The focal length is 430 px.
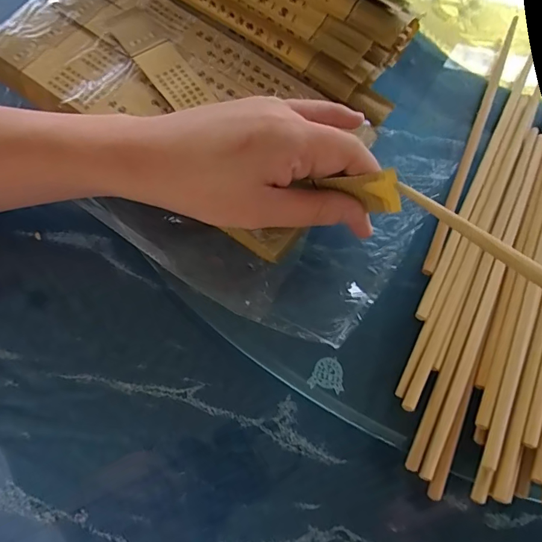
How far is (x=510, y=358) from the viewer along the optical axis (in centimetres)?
26.6

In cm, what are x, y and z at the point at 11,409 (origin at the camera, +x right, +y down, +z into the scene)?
(-17.2, 9.2, 27.7)

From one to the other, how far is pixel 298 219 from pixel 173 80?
0.499 feet

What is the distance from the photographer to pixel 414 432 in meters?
0.254

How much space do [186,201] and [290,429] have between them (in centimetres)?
16.5

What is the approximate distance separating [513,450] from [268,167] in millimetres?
207

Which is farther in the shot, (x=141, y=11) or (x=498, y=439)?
(x=141, y=11)

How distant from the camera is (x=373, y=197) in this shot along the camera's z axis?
9.95 inches

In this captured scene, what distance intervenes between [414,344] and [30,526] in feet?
0.867

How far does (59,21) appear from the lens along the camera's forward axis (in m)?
0.323

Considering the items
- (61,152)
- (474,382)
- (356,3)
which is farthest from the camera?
(356,3)

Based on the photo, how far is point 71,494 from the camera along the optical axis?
26.3 cm

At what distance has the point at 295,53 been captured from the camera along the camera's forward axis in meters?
0.323

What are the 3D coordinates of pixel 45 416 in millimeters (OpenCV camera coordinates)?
(-150, 97, 277)

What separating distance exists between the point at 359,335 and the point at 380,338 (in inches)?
0.52

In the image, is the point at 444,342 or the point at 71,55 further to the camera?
the point at 71,55

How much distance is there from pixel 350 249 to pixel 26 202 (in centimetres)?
22.8

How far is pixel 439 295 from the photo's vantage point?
28.4 cm

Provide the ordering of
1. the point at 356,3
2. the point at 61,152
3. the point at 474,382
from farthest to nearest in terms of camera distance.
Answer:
the point at 356,3 → the point at 474,382 → the point at 61,152

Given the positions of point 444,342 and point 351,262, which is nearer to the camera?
point 444,342

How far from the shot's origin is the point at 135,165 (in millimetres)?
236

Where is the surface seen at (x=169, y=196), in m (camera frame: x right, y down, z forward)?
(-0.057, -0.042, 0.242)

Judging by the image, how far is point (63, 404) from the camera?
0.280 meters
